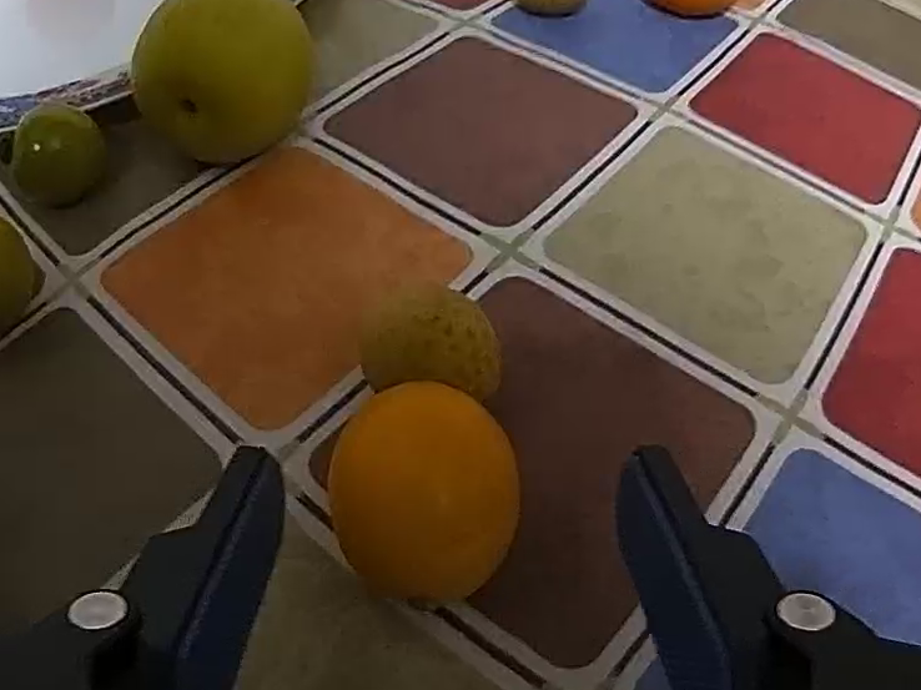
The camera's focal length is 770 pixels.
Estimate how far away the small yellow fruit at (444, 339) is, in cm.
14.6
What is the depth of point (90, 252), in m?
0.184
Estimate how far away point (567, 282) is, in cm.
17.8
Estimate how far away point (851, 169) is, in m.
0.208
